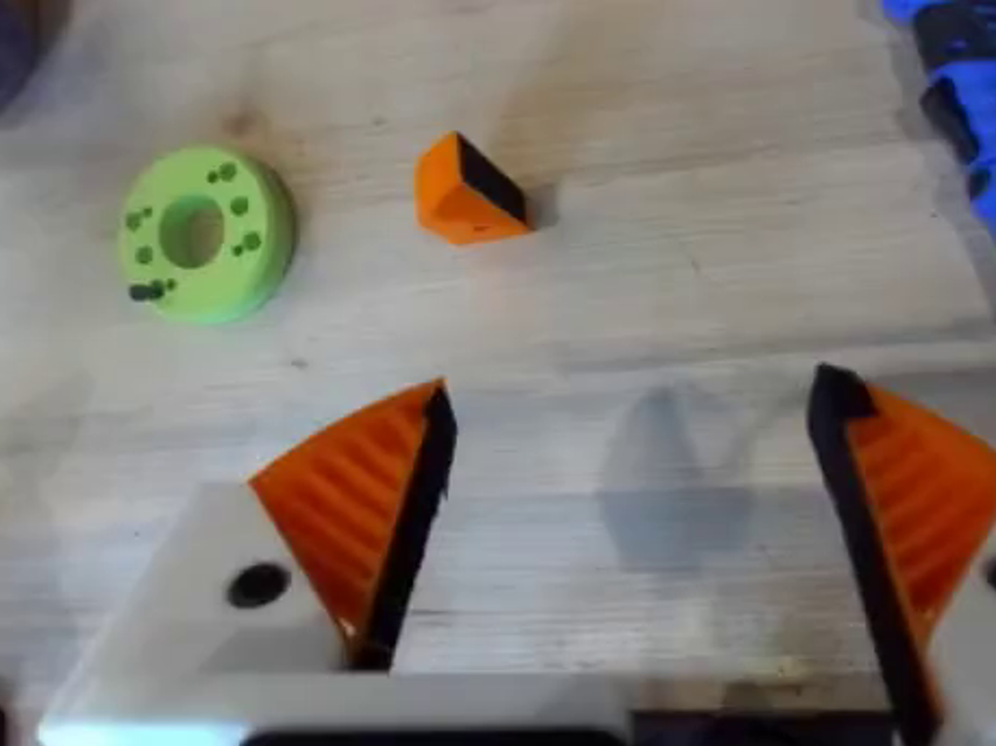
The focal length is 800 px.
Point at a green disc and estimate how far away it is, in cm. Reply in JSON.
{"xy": [205, 235], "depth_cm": 42.4}
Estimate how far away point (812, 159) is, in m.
0.368
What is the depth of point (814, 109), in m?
0.370
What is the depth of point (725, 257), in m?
0.372
